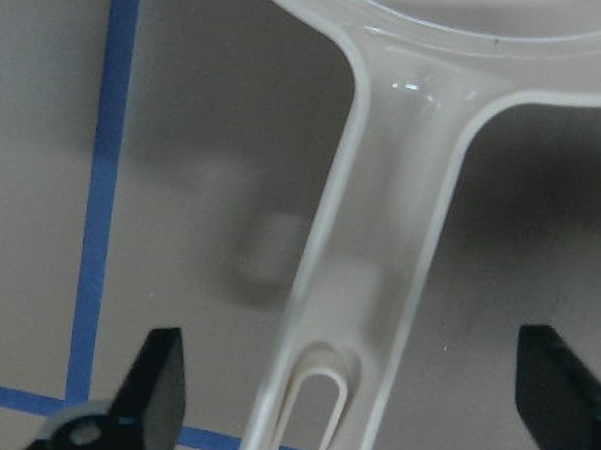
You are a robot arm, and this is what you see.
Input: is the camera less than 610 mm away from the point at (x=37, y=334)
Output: yes
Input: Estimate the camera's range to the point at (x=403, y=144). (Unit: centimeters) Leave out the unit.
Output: 17.4
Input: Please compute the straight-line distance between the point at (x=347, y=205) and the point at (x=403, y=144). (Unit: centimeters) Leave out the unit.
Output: 2.3
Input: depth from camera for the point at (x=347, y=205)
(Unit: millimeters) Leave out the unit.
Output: 175
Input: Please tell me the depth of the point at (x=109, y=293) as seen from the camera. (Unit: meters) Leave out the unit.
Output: 0.249
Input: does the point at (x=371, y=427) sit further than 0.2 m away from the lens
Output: no
